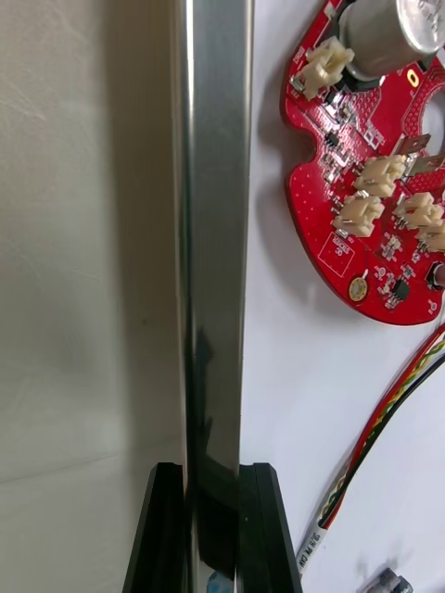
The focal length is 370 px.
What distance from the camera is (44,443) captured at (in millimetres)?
101

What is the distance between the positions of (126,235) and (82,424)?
5.5cm

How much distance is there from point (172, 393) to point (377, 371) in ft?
0.270

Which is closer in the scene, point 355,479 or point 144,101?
point 144,101

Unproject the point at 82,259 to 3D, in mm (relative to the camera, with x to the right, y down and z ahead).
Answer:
(-32, -9, 88)

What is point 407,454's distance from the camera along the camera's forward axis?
0.168 metres

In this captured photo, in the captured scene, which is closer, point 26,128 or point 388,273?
point 26,128

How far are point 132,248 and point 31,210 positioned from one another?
0.079 feet

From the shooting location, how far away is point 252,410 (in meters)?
0.126

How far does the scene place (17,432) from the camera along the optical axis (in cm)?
9.7

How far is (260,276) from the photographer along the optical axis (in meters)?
0.110

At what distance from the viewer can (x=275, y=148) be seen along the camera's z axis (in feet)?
0.328

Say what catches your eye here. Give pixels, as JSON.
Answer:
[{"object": "shiny rectangular metal tray", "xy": [210, 232]}]

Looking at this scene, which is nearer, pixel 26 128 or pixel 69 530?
pixel 26 128

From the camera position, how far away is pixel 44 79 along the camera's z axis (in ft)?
0.242

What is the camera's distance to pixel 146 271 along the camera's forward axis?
0.095 m

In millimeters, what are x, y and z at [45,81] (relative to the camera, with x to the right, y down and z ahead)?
(-35, -44, 74)

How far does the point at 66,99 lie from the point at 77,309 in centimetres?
4.8
